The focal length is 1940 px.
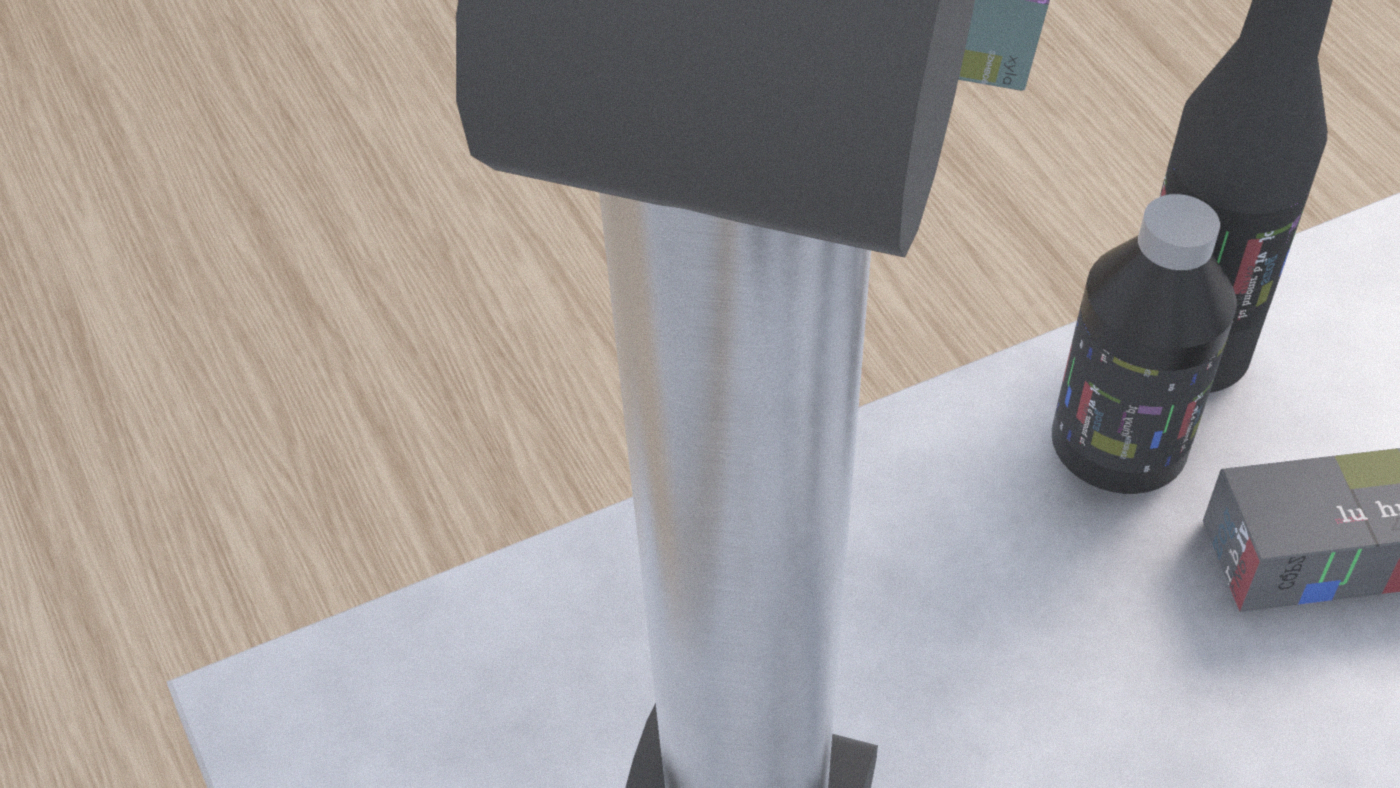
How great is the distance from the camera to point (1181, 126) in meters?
0.815

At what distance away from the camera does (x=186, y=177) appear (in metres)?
2.159

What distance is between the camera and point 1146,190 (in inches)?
85.37

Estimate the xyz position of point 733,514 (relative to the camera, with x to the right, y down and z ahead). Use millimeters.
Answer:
(7, 25, 409)

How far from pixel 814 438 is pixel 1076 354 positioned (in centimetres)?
45.7

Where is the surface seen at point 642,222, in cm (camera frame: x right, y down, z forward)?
(-1.0, -2.9, 33.4)

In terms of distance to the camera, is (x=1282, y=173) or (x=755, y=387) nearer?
(x=755, y=387)

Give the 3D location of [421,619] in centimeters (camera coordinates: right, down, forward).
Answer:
(-11.6, 9.4, 80.9)

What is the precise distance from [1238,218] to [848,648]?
0.243 meters

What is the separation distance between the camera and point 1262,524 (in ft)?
2.627

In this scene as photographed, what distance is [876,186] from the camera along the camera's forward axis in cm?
29.2

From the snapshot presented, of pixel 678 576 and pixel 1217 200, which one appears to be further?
pixel 1217 200

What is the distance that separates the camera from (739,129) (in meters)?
0.293

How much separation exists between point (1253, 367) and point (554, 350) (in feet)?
3.822

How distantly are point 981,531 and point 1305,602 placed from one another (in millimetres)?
138

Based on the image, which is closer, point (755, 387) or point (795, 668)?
point (755, 387)

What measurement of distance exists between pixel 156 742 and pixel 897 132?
1.532 metres

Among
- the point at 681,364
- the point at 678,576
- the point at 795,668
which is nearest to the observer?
the point at 681,364

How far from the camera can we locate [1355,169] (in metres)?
2.196

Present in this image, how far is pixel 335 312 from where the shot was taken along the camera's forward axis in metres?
2.029

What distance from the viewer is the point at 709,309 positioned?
0.346 metres

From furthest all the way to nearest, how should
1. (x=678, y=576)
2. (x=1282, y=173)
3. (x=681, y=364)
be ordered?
(x=1282, y=173)
(x=678, y=576)
(x=681, y=364)

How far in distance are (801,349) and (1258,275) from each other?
530 mm
